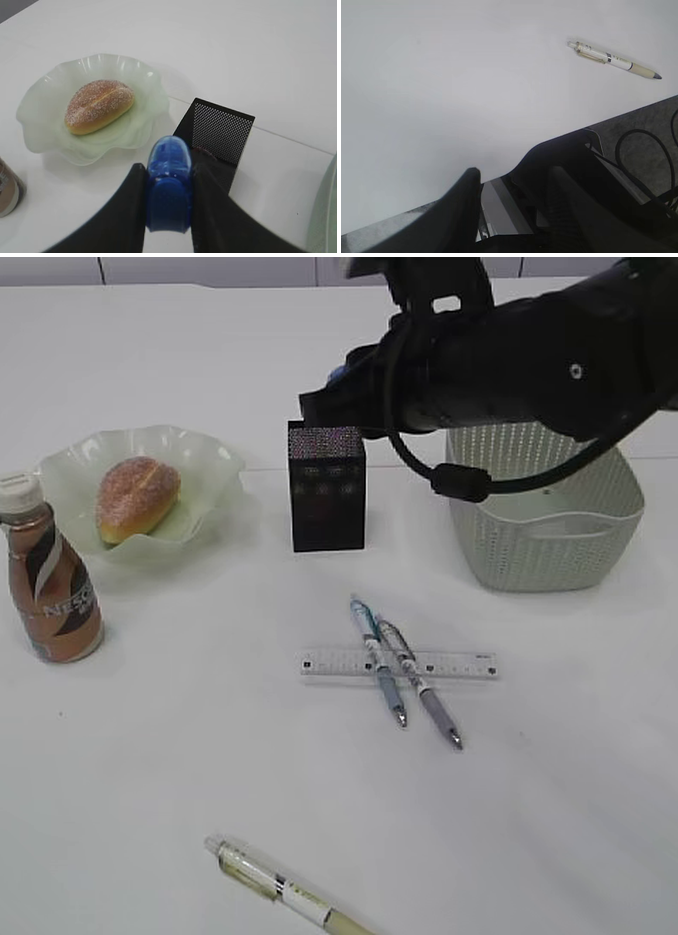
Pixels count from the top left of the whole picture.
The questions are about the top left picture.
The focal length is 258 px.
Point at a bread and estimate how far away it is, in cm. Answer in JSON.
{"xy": [98, 105], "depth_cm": 37.5}
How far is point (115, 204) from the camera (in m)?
0.083
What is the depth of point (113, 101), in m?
0.387
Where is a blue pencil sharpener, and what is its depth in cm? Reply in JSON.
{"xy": [168, 178], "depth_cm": 9.7}
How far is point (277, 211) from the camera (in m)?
0.323
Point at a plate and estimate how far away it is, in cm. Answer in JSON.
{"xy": [37, 113], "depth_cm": 39.5}
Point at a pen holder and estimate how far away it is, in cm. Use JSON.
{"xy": [217, 143], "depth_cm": 34.0}
